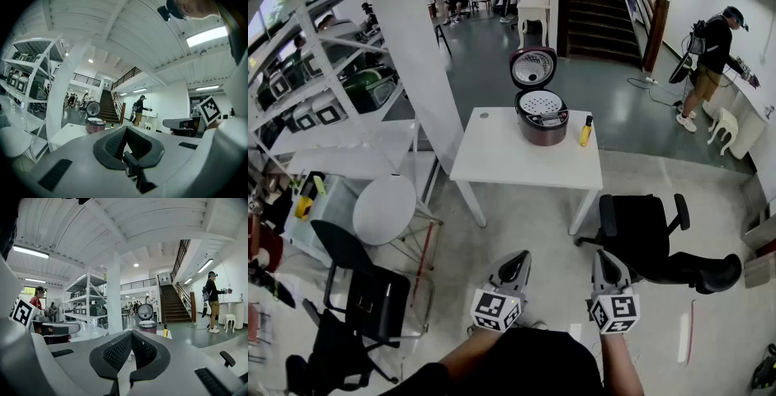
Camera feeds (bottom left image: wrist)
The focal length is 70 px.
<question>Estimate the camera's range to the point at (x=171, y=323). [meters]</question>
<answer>2.259 m.</answer>
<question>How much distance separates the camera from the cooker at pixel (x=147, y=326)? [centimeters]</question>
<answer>69.9 cm.</answer>
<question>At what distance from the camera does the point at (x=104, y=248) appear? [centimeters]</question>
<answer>170.5 cm.</answer>
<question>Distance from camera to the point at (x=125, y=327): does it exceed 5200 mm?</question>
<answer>No.</answer>
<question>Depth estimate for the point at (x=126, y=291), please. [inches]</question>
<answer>291.0 in.</answer>
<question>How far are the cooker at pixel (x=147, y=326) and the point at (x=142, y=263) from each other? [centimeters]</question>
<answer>711.7 cm.</answer>
